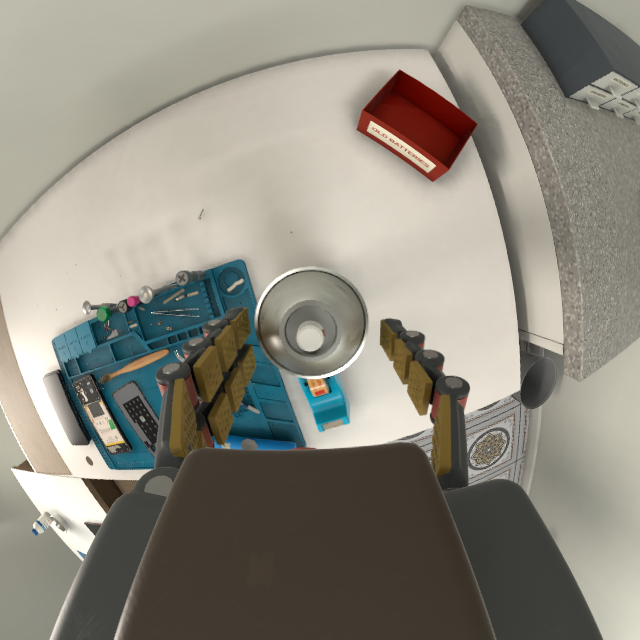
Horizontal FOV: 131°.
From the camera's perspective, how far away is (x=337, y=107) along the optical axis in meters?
0.32

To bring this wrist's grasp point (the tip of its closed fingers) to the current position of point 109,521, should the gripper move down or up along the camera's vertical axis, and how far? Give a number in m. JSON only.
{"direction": "down", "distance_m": 0.024}

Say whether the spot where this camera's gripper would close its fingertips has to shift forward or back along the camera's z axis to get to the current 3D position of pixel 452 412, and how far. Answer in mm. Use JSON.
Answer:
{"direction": "back", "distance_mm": 80}

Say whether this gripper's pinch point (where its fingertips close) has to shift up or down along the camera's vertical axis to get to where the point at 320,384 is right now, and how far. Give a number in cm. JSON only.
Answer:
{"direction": "down", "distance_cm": 5.9}

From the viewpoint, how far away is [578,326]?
0.26m

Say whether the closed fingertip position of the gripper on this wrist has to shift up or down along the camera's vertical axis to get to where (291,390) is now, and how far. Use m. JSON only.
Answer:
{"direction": "down", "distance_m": 0.085}

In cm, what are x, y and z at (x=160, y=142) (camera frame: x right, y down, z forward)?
(-24.6, -27.4, 32.1)

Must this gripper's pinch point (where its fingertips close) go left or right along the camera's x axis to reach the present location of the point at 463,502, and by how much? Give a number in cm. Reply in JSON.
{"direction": "right", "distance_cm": 2.9}

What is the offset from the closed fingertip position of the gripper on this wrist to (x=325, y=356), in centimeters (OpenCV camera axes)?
(0.5, 0.3, -2.4)

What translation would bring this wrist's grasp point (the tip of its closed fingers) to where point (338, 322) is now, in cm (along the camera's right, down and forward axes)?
(1.2, -1.4, -2.7)

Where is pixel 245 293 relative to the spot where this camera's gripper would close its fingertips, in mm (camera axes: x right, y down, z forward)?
(-97, -51, 194)

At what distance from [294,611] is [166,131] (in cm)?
49.8

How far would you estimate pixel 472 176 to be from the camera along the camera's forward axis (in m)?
0.34

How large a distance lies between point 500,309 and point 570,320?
0.382 ft

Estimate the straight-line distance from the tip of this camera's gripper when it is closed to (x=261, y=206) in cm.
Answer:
25.3

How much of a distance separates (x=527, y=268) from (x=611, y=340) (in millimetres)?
187

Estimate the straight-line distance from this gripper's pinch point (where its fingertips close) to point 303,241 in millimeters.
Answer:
220

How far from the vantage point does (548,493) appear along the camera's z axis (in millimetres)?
1030

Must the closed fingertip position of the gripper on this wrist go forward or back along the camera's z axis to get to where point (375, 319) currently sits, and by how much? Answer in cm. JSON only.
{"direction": "forward", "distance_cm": 20.3}

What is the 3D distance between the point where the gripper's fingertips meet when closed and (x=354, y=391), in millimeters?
243
